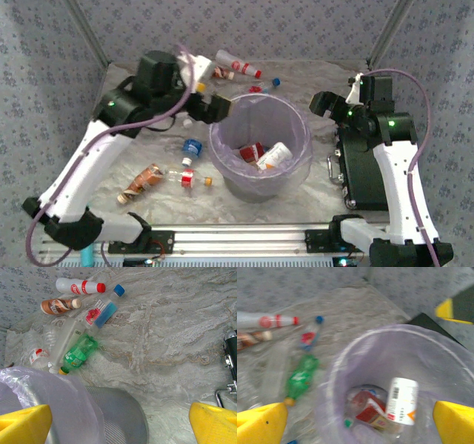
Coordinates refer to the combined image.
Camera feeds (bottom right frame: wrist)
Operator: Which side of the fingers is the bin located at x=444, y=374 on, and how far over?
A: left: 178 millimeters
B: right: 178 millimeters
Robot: B: right: 178 millimeters
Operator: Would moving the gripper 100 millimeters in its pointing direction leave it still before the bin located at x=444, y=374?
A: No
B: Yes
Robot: B: Yes
